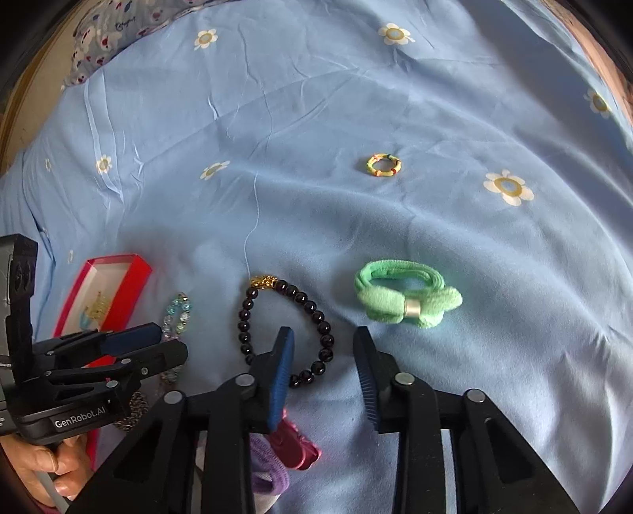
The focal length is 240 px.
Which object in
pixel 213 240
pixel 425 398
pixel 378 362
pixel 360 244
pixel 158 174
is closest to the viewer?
pixel 425 398

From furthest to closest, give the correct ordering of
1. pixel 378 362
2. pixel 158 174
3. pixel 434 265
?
pixel 158 174, pixel 434 265, pixel 378 362

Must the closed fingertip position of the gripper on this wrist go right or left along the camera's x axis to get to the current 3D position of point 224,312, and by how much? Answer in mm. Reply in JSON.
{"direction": "left", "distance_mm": 66}

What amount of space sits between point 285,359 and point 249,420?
0.036 m

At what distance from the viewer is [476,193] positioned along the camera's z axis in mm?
149

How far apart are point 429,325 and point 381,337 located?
2.4 centimetres

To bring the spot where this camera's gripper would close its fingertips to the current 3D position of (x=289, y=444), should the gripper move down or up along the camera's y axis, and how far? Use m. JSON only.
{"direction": "down", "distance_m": 0.040}

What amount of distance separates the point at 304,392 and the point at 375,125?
265 mm

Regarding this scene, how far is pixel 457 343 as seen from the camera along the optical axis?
98 millimetres

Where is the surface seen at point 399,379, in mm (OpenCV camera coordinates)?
(27, 37, 75)

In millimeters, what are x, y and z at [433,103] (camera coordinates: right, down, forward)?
(139, -208, 224)

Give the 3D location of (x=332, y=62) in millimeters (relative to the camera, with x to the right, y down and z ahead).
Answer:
(15, -298, 251)

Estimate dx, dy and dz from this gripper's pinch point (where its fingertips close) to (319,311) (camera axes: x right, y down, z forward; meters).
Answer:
(-0.002, -0.015, 0.001)

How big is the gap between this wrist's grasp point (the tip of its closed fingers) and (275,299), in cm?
3.9

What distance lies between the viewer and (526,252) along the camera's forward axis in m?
0.107

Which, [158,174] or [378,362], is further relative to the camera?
[158,174]

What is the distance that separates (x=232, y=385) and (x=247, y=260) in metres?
0.110

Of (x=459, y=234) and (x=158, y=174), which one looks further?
(x=158, y=174)

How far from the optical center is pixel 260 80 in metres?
0.277

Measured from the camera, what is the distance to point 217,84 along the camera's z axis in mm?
288

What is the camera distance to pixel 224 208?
0.714 feet

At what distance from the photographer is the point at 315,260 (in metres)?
0.148

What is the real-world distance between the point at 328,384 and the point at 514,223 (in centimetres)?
15.4

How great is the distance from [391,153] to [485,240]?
0.128 meters

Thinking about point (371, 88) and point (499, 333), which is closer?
point (499, 333)

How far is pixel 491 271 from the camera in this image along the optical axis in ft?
0.332

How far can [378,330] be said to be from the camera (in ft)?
0.373
